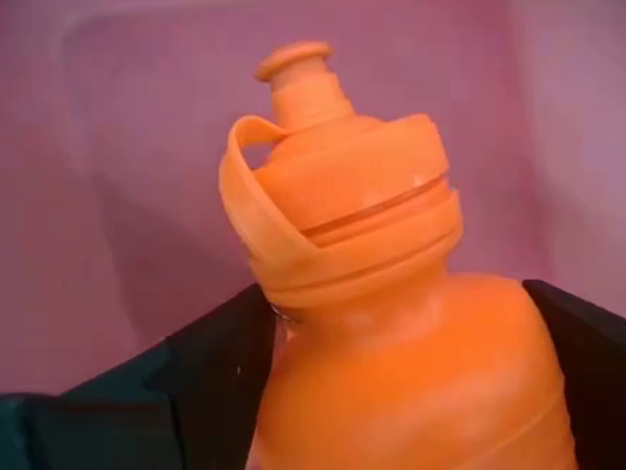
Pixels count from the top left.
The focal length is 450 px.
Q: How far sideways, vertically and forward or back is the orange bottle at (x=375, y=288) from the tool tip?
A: 0.8 cm to the left, then 1.7 cm up, then 2.5 cm back
